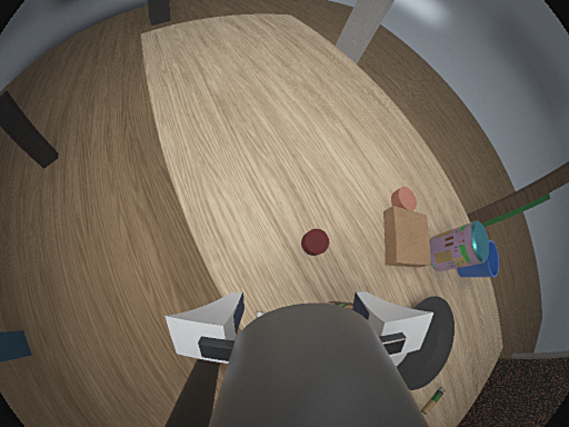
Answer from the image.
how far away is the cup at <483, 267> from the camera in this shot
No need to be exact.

Around 11 inches.

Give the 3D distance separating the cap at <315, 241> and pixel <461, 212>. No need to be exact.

17 inches or so.

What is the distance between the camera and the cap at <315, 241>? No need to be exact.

I'd estimate 11 inches.

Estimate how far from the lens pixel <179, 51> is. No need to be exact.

Estimated at 14 inches.

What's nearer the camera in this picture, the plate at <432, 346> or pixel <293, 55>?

The plate at <432, 346>, I think.

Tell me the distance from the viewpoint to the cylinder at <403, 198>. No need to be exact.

Approximately 13 inches.

